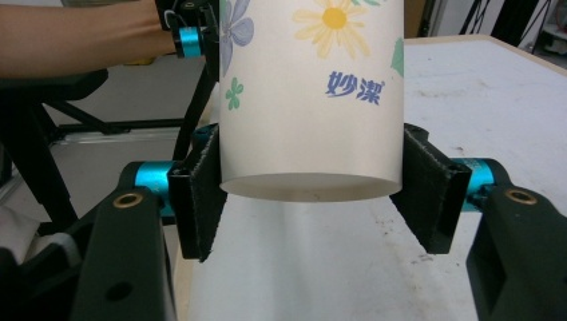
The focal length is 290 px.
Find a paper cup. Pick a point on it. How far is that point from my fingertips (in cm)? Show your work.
Where the fingertips would meet: pixel (306, 177), depth: about 11.2 cm
Paper cup: pixel (312, 51), depth: about 7.7 cm
Forward = object depth - fingertip depth = 7.7 - 11.2 = -3.5 cm
Right of the fingertips: about -0.1 cm
Down from the fingertips: about -3.5 cm
Straight-line distance = sqrt(forward^2 + right^2 + down^2) = sqrt((-3.5)^2 + (-0.1)^2 + (-3.5)^2) = 5.0 cm
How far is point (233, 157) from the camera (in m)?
0.087
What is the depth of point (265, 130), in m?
0.080
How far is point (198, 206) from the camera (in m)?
0.080
